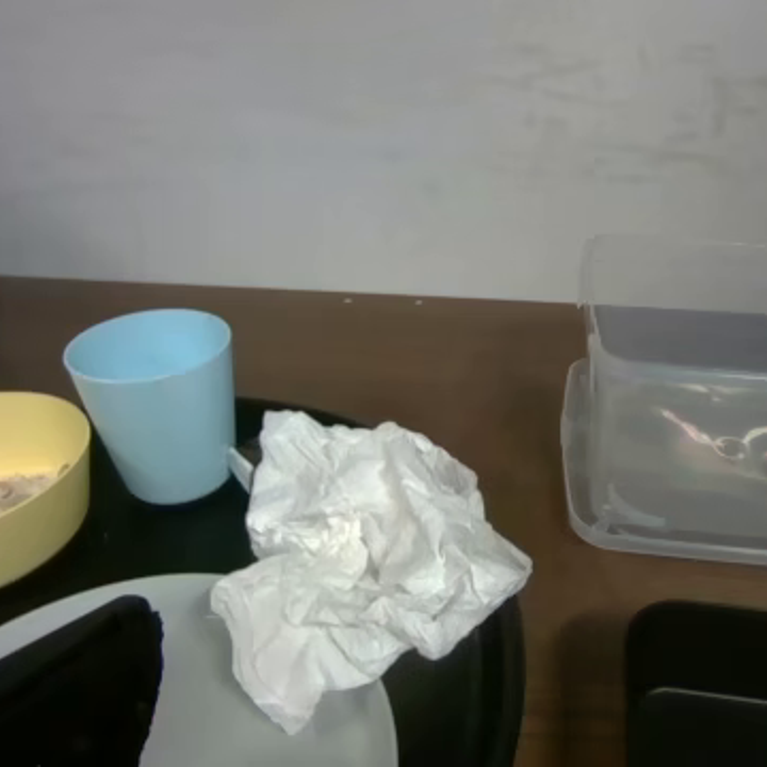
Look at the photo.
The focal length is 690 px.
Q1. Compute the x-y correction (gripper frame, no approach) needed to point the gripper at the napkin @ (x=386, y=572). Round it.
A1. Left 4 cm; down 11 cm.

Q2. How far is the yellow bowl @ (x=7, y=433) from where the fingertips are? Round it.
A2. 37 cm.

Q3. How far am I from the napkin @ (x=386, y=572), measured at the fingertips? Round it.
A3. 18 cm.

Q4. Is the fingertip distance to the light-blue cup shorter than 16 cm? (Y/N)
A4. N.

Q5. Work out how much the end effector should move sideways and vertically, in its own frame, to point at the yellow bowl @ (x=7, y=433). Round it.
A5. Left 26 cm; down 11 cm.

